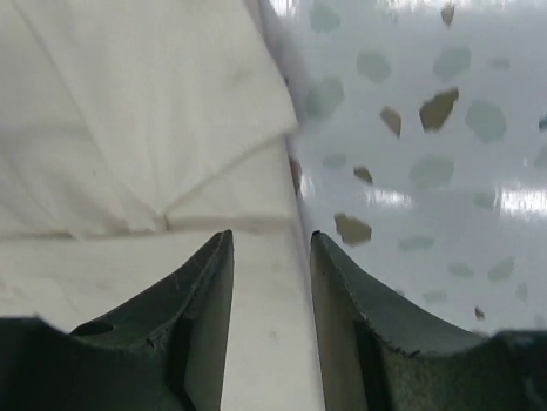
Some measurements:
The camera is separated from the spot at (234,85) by 22.1 cm.
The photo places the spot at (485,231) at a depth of 20.5 cm.
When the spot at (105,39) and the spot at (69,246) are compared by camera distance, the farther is the spot at (69,246).
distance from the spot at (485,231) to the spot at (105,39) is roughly 20.9 cm
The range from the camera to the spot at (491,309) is 21.6 cm.
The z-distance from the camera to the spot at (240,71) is 21.8 cm.
